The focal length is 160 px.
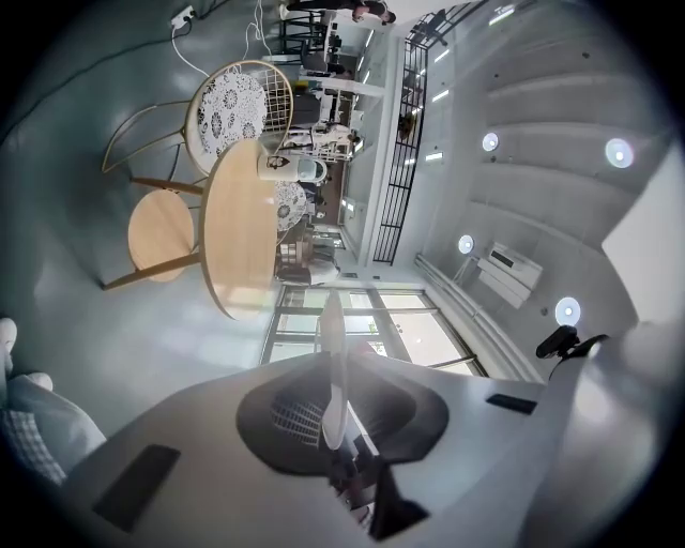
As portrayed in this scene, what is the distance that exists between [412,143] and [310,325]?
221.30 inches

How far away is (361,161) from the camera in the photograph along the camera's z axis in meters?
4.756

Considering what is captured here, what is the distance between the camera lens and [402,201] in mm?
4496

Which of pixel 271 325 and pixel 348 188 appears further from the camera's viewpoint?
pixel 348 188

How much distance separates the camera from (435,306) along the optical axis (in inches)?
163.92

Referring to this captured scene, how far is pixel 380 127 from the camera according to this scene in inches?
131.20

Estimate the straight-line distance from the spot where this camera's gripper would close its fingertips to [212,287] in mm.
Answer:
308

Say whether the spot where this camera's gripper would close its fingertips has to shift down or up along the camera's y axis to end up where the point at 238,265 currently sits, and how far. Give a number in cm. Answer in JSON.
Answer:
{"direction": "up", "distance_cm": 7.2}

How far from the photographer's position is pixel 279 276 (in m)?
3.329

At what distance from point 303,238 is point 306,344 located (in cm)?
211.2

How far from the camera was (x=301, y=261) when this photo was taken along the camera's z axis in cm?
334.6

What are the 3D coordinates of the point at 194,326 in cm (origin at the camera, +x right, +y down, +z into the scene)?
(-147.5, 54.7, 126.1)

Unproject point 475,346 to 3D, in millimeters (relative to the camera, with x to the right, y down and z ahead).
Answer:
(2990, 1618, 2761)

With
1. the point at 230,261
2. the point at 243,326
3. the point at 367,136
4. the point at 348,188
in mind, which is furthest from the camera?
the point at 348,188

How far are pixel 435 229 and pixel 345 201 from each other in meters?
3.591

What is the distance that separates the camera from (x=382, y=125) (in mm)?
3290

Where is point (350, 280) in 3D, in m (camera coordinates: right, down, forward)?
(0.276, 0.209, 4.245)

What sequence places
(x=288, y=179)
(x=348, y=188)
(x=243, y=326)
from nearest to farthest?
(x=288, y=179)
(x=243, y=326)
(x=348, y=188)

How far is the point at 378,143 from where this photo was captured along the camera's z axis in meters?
3.548

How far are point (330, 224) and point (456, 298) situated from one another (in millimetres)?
5379

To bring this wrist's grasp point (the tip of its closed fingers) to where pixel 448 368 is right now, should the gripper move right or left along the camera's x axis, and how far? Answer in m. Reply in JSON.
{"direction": "right", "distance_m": 2.097}

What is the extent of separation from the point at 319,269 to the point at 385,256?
8.907 feet

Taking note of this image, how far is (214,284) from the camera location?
0.277 m

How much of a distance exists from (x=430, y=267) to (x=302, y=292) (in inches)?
153.04

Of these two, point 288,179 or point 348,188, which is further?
point 348,188

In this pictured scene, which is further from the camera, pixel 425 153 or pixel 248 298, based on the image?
pixel 425 153

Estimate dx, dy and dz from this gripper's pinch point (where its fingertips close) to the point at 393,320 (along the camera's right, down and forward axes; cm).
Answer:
(124.3, 106.6, 350.1)
